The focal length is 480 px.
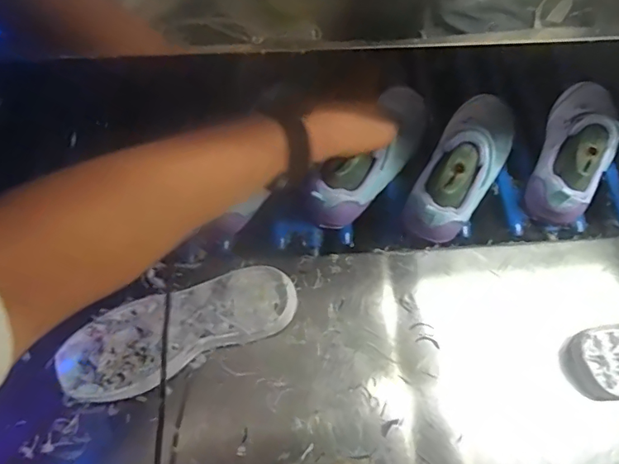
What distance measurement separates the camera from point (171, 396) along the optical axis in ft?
1.469

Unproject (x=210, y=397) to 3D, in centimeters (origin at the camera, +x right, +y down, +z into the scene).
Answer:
(-9.2, 15.3, 44.5)

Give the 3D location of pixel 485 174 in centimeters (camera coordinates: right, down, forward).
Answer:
(19.1, -6.2, 52.1)

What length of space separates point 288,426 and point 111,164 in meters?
0.275

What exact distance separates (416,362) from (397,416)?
53 millimetres

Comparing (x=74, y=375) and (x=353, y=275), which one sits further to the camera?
(x=353, y=275)

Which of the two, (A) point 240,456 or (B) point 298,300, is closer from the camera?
(A) point 240,456

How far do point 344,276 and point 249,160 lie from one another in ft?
0.643

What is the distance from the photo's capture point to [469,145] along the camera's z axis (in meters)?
0.506

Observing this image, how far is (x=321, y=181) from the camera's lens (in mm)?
499

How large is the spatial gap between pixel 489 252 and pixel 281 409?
0.275 meters

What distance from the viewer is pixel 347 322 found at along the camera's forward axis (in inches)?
18.82

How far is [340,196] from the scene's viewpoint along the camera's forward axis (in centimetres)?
50.4

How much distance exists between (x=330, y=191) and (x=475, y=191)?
16.1cm

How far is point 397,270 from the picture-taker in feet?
1.641

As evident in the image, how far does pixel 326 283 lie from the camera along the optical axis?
0.496m

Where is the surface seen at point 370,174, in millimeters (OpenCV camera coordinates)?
(67, -63, 528)

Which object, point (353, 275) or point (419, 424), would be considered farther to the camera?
point (353, 275)

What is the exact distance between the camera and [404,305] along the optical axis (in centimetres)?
48.4

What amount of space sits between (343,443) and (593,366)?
247 millimetres

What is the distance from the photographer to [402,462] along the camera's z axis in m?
0.421
